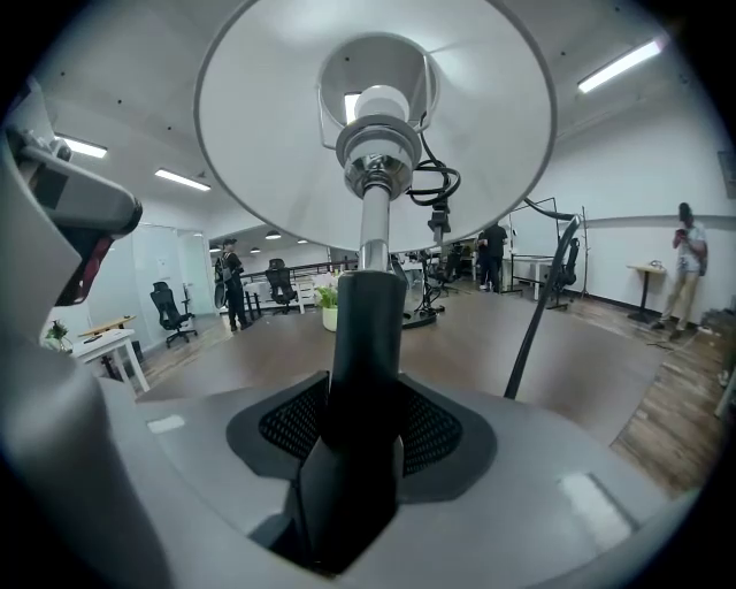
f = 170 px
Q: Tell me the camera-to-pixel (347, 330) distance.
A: The camera is 0.090 metres from pixel (347, 330).
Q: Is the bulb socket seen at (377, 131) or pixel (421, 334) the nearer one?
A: Closer: the bulb socket seen at (377, 131)
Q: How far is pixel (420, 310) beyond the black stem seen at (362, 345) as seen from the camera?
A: That's about 0.501 metres.
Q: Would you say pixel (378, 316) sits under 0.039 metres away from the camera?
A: no
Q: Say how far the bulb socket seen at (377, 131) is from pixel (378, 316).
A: Looks like 0.131 metres.
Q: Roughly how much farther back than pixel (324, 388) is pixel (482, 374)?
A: 0.167 metres more distance.
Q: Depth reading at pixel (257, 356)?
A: It's roughly 0.418 metres from the lens.
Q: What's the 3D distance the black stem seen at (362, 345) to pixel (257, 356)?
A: ~0.472 metres
